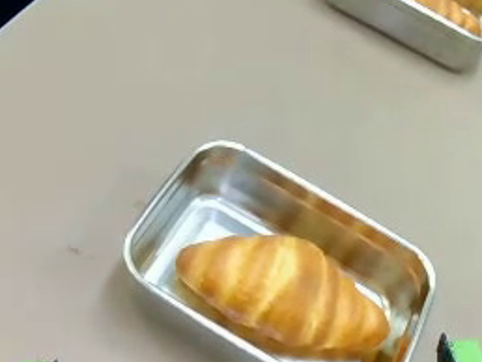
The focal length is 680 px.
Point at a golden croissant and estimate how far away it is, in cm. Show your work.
Position in the image: (275, 288)
Opposite edges: (211, 243), (371, 350)
Size in the image = √((371 - 211)² + (350 - 243)²) = 192 px
Physical size ≈ 12.8 cm
Distance = focal length · physical size / size in the image = 680 · 12.8 / 192 = 45.3 cm
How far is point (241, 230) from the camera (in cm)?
48.9
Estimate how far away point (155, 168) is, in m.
0.50
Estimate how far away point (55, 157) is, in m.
0.49
